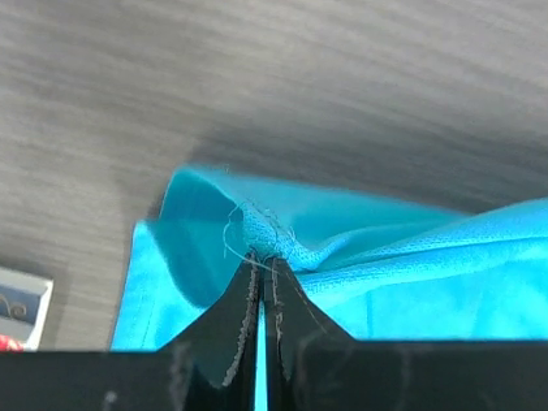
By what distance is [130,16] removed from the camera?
0.834 feet

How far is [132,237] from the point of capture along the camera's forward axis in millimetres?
281

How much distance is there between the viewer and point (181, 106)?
0.880ft

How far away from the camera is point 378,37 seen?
10.81 inches

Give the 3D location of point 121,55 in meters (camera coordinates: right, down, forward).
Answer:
(-0.077, -0.076, 0.258)

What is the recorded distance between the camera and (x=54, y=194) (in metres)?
0.27

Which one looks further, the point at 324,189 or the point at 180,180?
the point at 324,189

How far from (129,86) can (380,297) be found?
0.18 m

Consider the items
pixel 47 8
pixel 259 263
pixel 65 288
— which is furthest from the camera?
pixel 65 288

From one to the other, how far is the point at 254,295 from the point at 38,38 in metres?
0.20

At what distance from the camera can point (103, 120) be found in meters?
0.26

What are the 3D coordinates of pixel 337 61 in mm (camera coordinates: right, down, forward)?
(34, -77, 275)

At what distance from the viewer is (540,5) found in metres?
0.28

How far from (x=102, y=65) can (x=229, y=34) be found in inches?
2.62

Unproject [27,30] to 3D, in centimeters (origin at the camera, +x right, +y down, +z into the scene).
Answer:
(-12.1, -8.6, 24.9)

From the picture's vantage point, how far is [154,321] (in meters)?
0.29

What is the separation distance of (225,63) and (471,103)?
0.14 metres

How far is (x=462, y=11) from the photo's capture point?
27.8 cm

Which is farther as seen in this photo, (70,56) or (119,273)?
(119,273)

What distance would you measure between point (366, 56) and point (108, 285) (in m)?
0.19

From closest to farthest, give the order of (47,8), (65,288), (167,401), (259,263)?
1. (167,401)
2. (259,263)
3. (47,8)
4. (65,288)

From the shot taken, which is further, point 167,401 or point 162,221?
point 162,221

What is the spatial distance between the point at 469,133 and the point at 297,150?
102 millimetres
